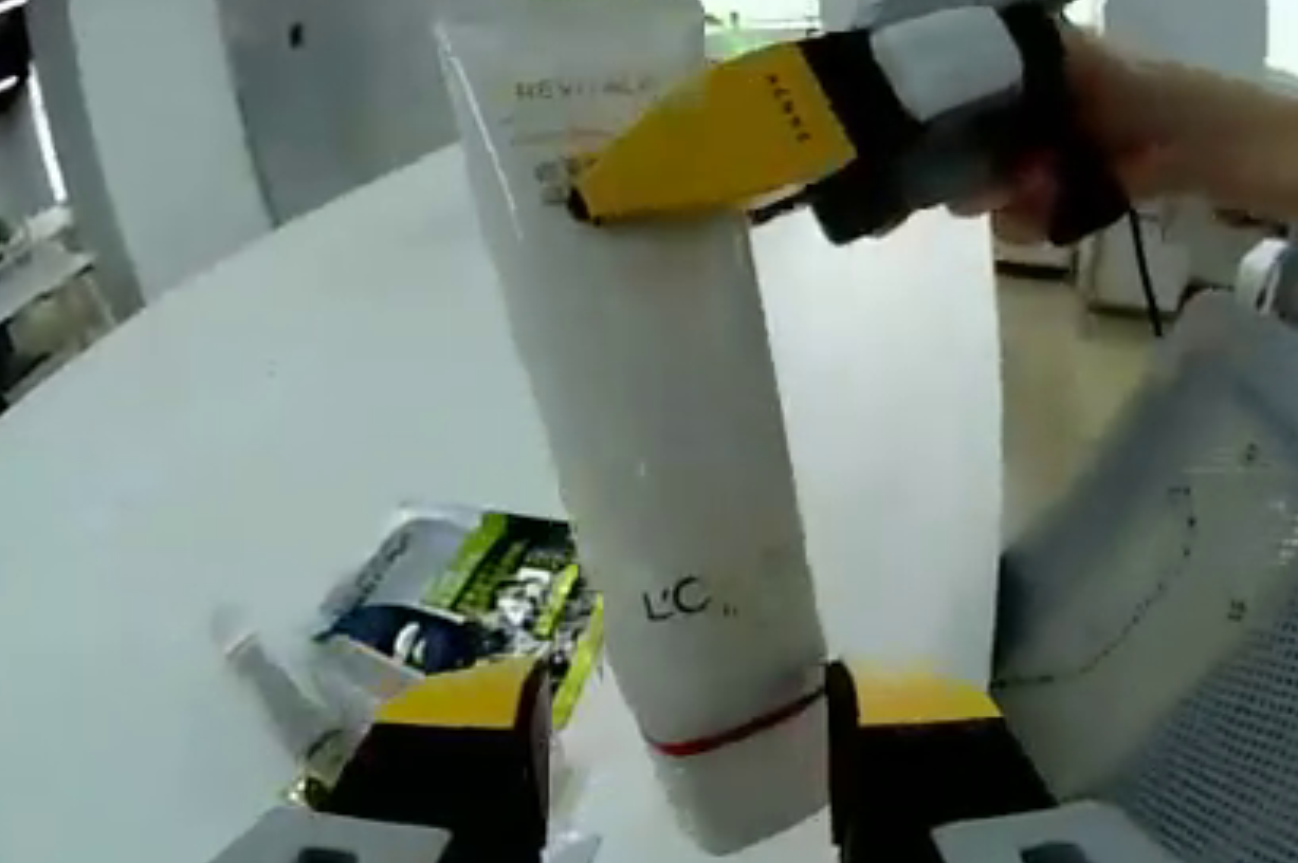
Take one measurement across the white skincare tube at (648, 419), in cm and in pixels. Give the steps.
True span ≈ 4.3 cm
Opposite edges: (550, 442), (776, 390)
Span in the image = √((776 − 550)² + (442 − 390)²) = 232 px
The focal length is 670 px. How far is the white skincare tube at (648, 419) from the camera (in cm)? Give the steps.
Depth = focal length × true span ÷ span in the image = 670 × 4.3 ÷ 232 = 12.4 cm
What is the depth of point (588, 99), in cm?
11.8
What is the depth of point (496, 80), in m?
0.114
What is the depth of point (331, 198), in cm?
292.5
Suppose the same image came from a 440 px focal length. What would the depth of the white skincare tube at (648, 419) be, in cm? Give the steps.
Depth = focal length × true span ÷ span in the image = 440 × 4.3 ÷ 232 = 8.2 cm
